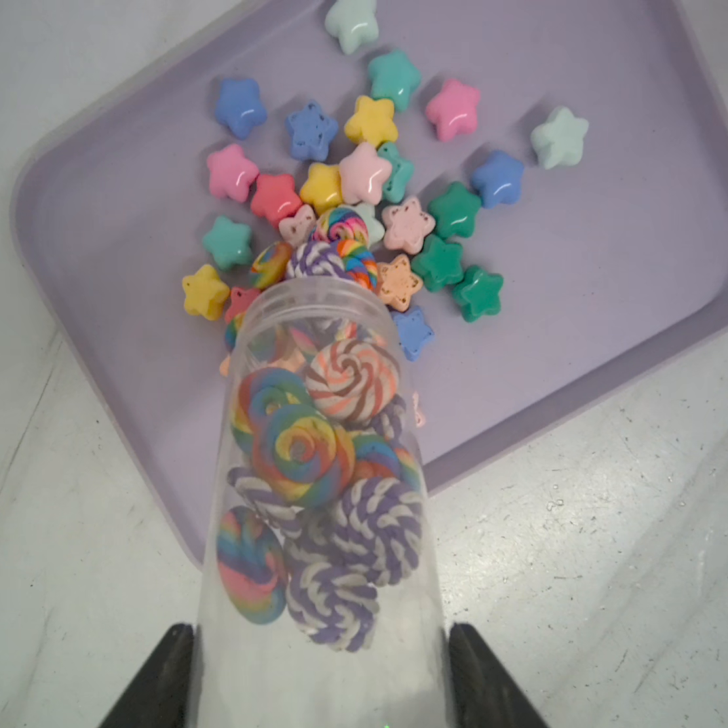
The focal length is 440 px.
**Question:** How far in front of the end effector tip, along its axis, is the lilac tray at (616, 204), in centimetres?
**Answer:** 15.6 centimetres

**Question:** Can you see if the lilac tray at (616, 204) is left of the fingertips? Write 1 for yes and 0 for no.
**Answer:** 0

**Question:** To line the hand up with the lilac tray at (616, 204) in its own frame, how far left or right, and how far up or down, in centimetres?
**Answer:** 13.8 centimetres to the right, 7.0 centimetres up

